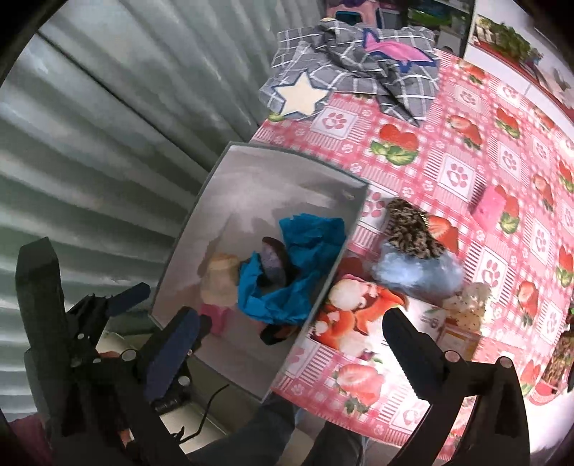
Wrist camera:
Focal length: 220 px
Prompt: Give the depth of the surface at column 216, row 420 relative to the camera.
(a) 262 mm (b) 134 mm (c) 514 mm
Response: (c) 514 mm

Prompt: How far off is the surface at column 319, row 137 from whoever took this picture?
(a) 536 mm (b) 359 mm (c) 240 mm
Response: (b) 359 mm

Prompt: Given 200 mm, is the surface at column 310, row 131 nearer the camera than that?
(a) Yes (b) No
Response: (b) No

